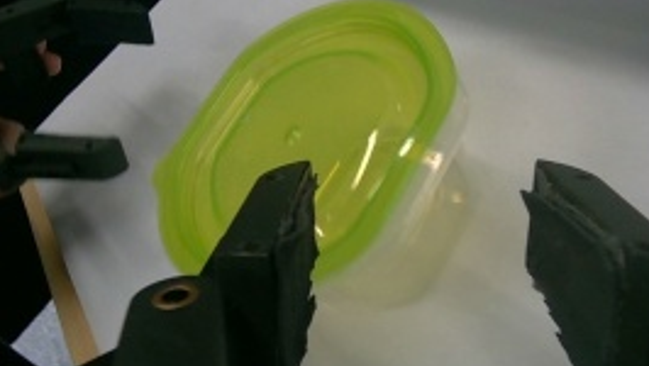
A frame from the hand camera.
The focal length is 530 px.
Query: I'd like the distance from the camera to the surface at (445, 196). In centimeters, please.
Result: It's 19.6 cm away.
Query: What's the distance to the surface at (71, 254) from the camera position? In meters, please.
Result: About 0.321 m.
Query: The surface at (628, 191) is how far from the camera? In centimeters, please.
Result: That's 15.6 cm.
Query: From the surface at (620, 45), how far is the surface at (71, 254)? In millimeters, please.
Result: I get 302 mm.
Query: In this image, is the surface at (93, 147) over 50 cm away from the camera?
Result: nope
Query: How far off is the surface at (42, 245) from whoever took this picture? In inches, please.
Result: The camera is 13.6 in from the surface at (42, 245).
